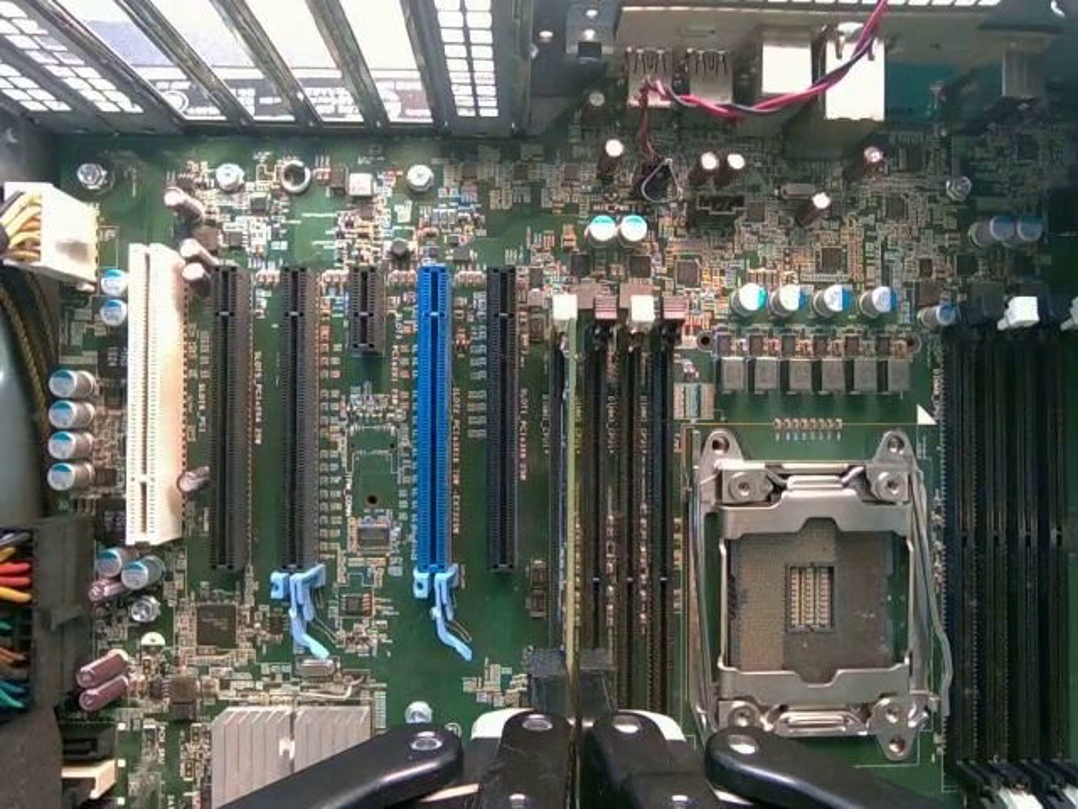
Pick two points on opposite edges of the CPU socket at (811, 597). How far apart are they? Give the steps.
True size ~ 8.3 cm
Endpoints: (811, 464), (811, 735)
Size in the image = 735 - 464 = 271 px
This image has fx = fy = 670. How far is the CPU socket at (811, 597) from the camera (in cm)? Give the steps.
Depth = focal length * true size / size in the image = 670 * 8.3 / 271 = 20.5 cm
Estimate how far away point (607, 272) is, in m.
0.207
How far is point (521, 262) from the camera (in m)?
0.206
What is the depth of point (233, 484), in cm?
19.5
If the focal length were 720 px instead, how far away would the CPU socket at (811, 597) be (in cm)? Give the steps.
Depth = focal length * true size / size in the image = 720 * 8.3 / 271 = 22.1 cm
